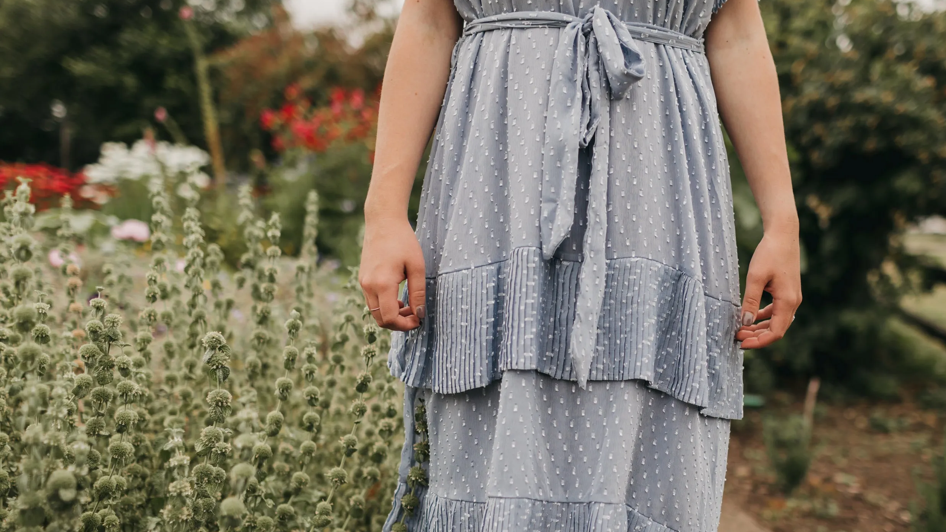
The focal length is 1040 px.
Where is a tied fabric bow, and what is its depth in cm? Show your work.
Position in the image: (571, 130)
Opposite edges: (578, 381), (595, 6)
Apparent span = √((595 - 578)² + (381 - 6)²) = 375 px
Real span ≈ 45.7 cm
Depth = focal length × real span / apparent span = 1040 × 45.7 / 375 = 126.7 cm
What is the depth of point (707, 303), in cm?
131.7
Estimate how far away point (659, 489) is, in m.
1.303
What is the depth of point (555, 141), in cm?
126.8
